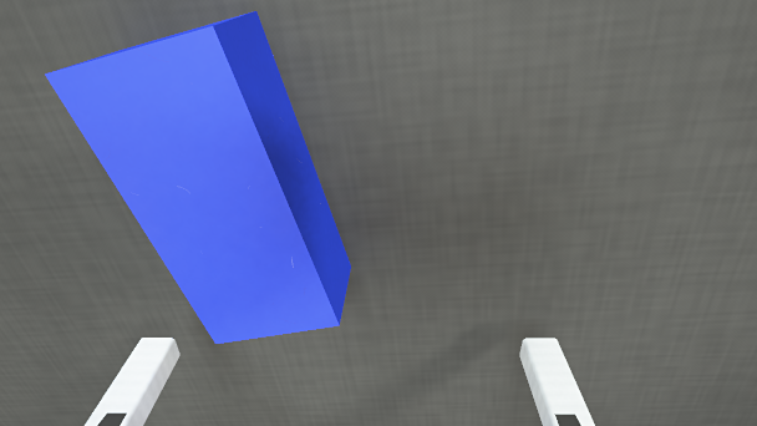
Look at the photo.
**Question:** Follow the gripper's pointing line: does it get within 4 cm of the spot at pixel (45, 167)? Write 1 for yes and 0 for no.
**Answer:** 0

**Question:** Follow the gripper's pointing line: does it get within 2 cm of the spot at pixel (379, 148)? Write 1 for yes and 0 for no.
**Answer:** 0

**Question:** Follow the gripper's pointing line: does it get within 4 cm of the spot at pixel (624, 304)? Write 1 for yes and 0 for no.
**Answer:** 0

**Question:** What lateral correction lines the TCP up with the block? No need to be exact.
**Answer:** 2 cm to the left

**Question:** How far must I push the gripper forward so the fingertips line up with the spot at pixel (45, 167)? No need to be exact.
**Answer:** about 2 cm

